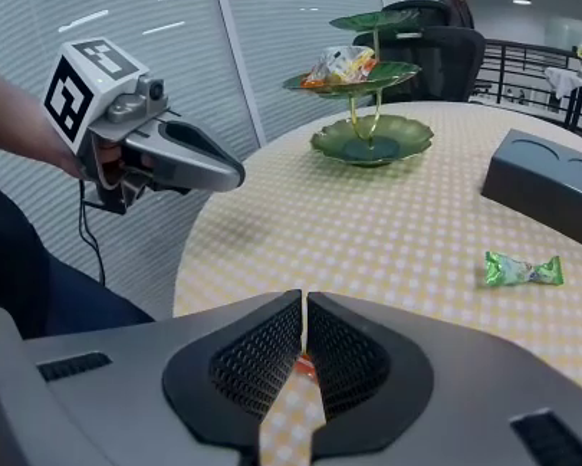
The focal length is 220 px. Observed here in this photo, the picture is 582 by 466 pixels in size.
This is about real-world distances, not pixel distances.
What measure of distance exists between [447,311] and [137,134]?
1.075ft

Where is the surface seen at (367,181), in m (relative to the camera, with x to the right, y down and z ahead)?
(0.134, -0.087, 0.357)

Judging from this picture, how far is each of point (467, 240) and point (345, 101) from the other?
1.05 m

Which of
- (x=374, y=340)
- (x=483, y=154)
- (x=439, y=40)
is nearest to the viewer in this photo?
(x=374, y=340)

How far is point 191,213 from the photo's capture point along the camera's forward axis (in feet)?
2.50

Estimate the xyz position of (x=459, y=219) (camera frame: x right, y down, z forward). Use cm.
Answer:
(23.0, -1.0, 25.1)

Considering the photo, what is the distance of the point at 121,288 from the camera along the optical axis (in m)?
0.70

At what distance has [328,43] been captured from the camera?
0.75 metres

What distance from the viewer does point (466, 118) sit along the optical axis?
44.6 centimetres

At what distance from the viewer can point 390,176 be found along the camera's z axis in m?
0.35

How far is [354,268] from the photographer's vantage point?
25.1 centimetres

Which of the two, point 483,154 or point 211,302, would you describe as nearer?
point 211,302

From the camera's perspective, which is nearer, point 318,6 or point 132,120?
point 132,120

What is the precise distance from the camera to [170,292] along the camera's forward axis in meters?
0.84

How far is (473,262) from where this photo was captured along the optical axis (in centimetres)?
20.6

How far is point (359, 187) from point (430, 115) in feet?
1.38

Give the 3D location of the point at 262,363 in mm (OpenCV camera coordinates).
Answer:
(-11, 51, 81)

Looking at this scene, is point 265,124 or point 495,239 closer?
point 495,239

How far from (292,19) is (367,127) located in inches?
24.96

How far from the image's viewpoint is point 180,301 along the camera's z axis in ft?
0.90

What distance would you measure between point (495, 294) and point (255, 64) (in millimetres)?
878

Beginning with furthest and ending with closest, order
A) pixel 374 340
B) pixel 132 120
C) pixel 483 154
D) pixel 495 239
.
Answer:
pixel 483 154
pixel 495 239
pixel 132 120
pixel 374 340

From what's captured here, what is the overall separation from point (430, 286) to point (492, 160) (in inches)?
8.07
